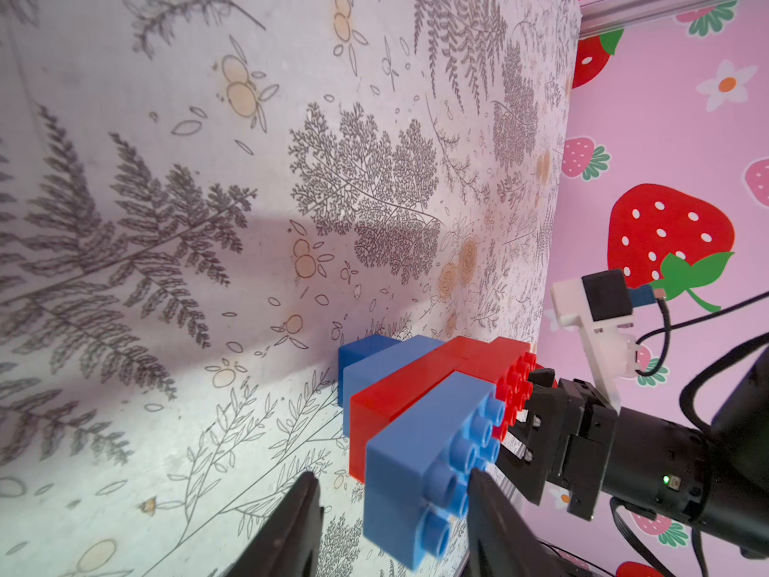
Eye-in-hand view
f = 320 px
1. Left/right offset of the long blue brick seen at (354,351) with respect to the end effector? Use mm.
Maybe 22 mm to the left.
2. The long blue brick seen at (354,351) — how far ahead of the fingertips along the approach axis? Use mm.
The long blue brick seen at (354,351) is 72 mm ahead.
